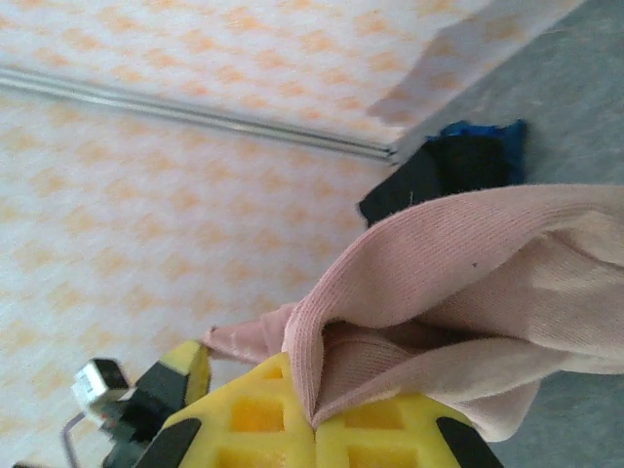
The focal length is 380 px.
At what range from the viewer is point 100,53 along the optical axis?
25.96 inches

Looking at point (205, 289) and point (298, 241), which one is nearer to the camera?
point (205, 289)

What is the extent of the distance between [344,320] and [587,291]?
56mm

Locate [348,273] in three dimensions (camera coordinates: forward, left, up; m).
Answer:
(0.073, -0.006, -0.008)

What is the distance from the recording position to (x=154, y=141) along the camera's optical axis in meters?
0.80

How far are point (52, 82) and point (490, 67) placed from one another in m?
0.80

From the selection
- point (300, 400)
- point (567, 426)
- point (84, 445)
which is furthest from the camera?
point (84, 445)

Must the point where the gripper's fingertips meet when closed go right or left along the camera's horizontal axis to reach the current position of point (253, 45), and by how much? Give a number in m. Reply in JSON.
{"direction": "left", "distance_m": 0.104}

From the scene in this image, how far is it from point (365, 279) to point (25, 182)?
0.84 meters

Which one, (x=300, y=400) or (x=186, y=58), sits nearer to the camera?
(x=300, y=400)

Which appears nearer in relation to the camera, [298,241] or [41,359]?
[41,359]

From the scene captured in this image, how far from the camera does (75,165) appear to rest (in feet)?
2.41

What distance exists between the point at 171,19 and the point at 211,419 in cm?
66.0

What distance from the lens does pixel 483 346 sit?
0.08 m

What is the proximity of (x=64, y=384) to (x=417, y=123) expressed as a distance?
2.787ft

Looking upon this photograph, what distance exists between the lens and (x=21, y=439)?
2.057 ft

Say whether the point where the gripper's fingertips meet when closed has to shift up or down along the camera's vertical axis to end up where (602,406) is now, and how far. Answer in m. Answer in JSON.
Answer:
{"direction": "down", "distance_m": 0.156}

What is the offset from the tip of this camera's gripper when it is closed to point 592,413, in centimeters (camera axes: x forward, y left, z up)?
(32.8, -30.7, -16.9)

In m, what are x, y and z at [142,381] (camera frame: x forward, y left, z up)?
(0.369, 0.169, -0.147)

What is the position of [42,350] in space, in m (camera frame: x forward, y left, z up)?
(0.660, 0.479, -0.209)

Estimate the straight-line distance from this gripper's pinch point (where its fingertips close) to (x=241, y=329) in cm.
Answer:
32.4

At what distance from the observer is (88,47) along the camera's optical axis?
0.65m

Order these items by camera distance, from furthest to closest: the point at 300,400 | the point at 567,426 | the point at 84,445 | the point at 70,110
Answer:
the point at 70,110 > the point at 84,445 > the point at 567,426 > the point at 300,400

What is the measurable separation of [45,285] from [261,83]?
1.787ft

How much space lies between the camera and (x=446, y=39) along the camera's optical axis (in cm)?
59.7

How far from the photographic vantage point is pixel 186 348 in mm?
386

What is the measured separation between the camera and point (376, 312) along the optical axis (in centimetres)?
7.7
